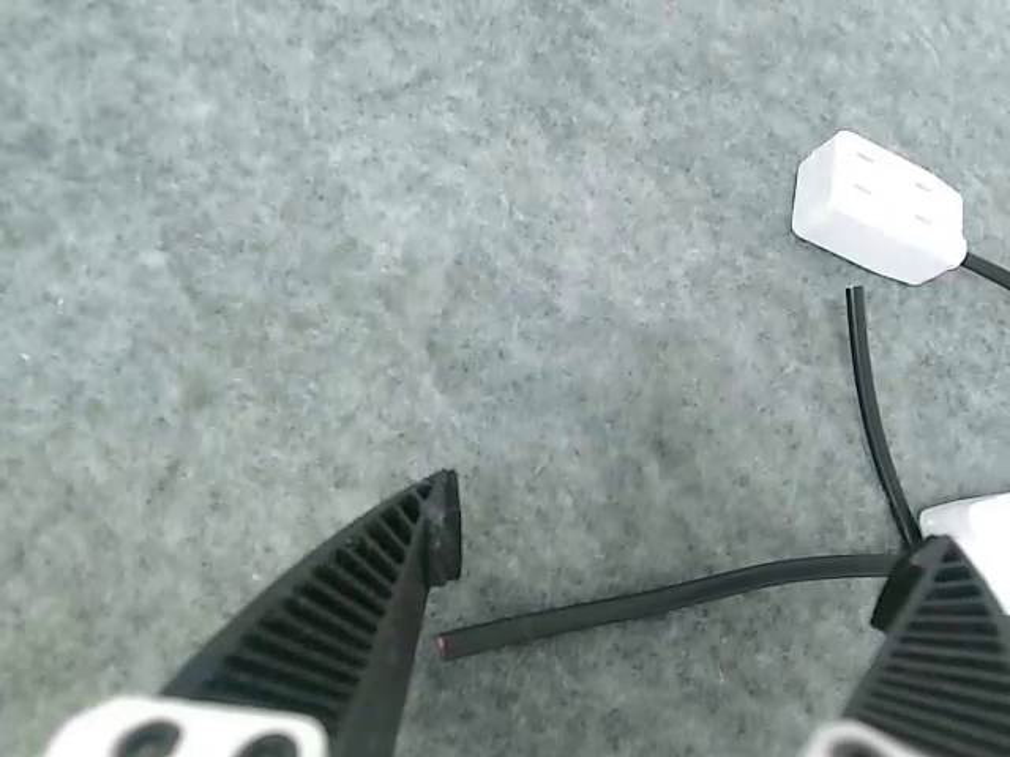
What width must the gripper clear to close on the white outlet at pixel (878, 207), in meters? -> Approximately 0.033m.
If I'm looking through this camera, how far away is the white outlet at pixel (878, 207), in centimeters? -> I'd estimate 20.6cm.
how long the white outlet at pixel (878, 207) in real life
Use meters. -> Roughly 0.054m at its longest.
